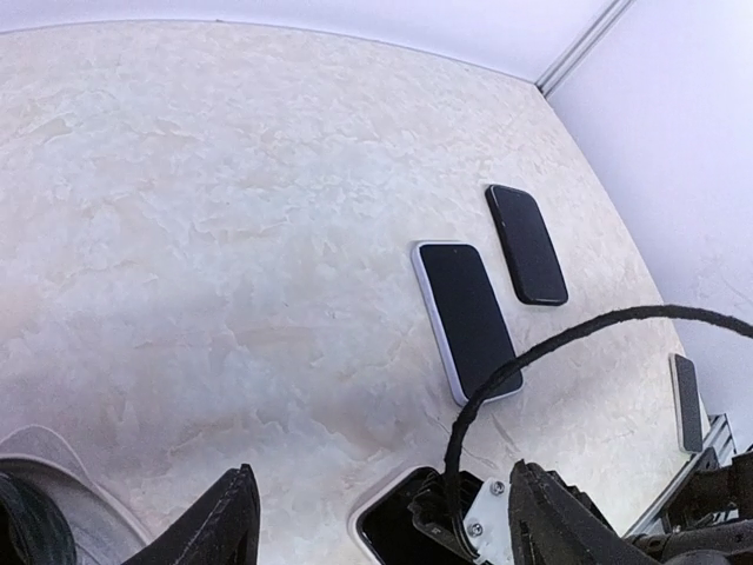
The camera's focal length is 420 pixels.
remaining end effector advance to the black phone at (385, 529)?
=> 3.4 inches
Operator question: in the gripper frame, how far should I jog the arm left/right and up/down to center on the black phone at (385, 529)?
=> right by 0.2 inches; down by 6.6 inches
